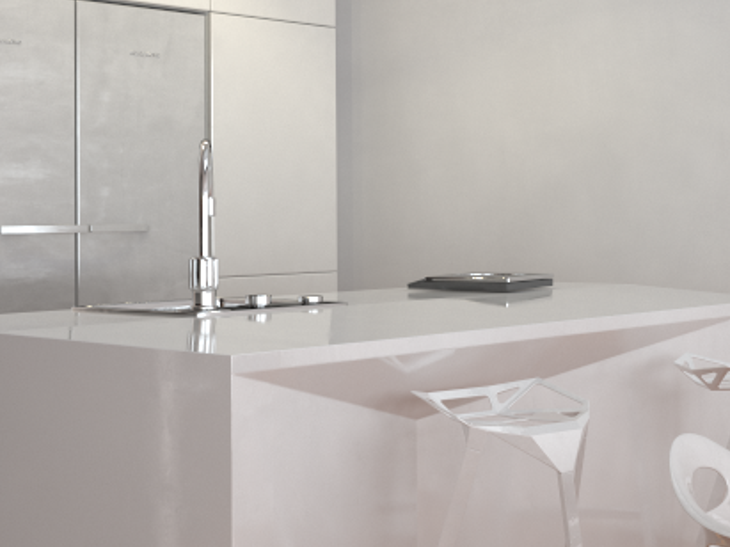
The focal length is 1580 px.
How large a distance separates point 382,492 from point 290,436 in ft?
1.22

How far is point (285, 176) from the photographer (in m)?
5.69

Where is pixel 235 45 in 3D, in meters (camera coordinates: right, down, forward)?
(-0.45, -0.80, 5.49)

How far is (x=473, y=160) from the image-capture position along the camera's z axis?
19.0 ft

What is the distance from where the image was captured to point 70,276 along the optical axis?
501 centimetres

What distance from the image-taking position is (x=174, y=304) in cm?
401

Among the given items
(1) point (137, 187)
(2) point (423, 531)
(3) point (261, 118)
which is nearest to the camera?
(2) point (423, 531)

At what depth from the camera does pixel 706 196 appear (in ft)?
16.9

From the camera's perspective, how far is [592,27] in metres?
5.42

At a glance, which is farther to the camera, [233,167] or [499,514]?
[233,167]

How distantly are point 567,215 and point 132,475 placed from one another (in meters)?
2.86

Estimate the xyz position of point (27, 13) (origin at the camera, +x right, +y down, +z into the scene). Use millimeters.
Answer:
(-1037, -802, 4853)

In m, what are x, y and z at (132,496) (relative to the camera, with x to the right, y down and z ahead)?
(-0.43, 0.41, 2.97)

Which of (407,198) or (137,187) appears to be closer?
(137,187)

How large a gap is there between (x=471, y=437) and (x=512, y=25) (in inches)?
112

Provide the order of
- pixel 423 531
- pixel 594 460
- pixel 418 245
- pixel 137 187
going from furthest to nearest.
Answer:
pixel 418 245 → pixel 137 187 → pixel 594 460 → pixel 423 531

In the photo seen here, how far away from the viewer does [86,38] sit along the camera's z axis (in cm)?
502

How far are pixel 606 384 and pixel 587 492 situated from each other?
10.6 inches

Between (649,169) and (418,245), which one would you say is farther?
(418,245)

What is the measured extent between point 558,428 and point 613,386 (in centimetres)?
79

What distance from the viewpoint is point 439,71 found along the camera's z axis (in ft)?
19.3

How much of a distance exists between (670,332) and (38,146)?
2057 millimetres

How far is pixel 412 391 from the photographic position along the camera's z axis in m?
3.22
